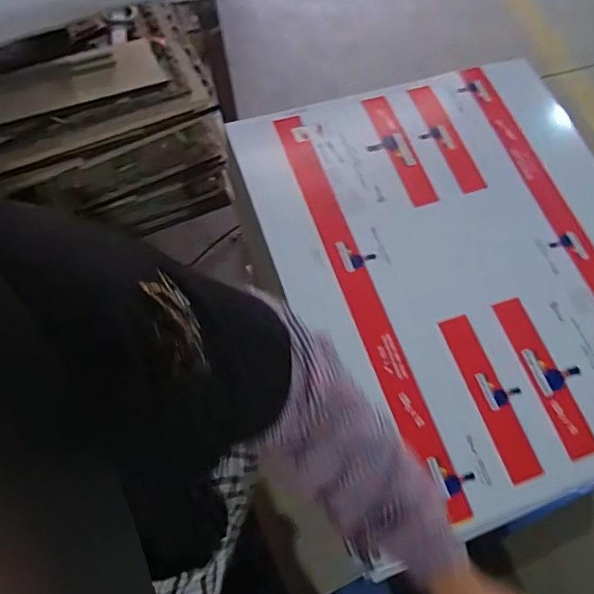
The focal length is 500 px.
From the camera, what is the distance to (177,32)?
1635mm

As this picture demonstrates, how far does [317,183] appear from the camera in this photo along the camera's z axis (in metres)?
0.83

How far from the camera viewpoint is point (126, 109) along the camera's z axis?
4.574ft

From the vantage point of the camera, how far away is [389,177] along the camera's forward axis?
2.782ft

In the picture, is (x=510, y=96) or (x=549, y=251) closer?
(x=549, y=251)

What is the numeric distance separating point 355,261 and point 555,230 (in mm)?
342

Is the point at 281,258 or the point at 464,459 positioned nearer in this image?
the point at 464,459

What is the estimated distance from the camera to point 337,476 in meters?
0.37

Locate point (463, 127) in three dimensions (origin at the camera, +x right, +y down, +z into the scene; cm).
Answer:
(30.0, -30.2, 89.1)

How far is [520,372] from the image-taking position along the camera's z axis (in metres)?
0.68

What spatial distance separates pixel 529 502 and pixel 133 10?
1617 mm

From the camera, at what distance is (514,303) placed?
72.9 cm

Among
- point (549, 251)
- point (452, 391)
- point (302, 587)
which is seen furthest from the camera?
point (302, 587)

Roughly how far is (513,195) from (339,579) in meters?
1.04

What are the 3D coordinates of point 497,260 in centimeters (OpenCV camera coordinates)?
(31.6, -5.7, 76.2)

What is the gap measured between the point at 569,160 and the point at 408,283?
0.38 metres

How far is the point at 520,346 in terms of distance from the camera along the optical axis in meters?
0.69

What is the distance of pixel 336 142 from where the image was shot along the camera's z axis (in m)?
0.88

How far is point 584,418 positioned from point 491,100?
59.0cm

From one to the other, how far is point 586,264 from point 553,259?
2.08 inches

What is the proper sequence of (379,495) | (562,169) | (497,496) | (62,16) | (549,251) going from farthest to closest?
(62,16)
(562,169)
(549,251)
(497,496)
(379,495)

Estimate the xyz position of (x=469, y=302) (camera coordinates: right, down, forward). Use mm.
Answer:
(260, 8, 727)
